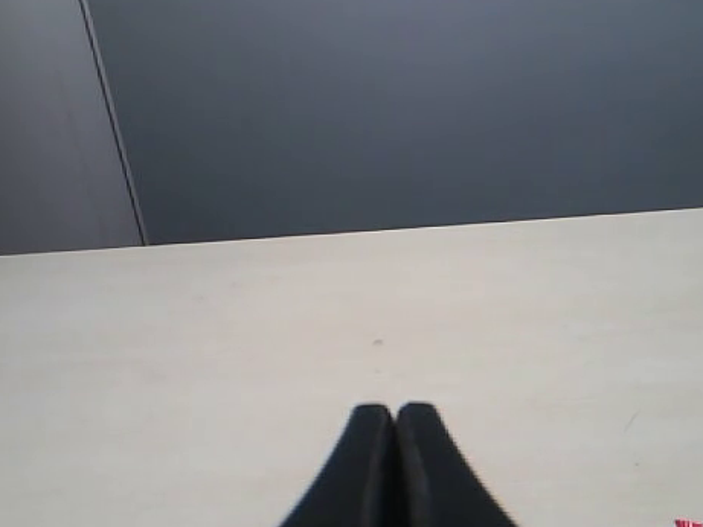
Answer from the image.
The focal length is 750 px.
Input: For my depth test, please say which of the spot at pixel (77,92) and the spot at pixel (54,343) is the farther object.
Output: the spot at pixel (77,92)
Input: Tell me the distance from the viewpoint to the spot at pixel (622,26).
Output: 87.3 centimetres
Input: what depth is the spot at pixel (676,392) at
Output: 46.8 centimetres
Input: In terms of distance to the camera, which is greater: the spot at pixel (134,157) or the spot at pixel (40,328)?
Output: the spot at pixel (134,157)
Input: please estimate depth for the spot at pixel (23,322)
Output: 63.3 centimetres
